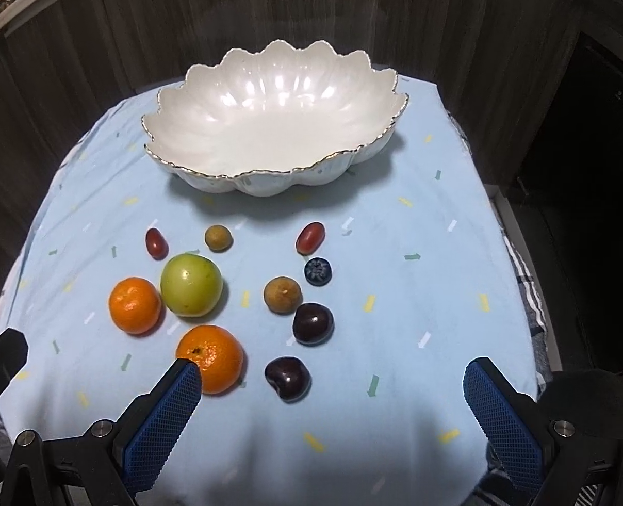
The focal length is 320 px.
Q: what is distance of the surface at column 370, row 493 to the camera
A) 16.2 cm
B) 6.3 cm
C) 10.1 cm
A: A
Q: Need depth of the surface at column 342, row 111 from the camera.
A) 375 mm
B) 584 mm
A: A
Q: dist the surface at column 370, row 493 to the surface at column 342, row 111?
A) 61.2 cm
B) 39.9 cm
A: B
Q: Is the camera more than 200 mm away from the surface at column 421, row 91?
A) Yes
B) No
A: A
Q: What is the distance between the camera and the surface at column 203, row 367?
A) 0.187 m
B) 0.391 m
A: A
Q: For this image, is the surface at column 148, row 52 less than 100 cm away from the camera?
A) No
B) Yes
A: B
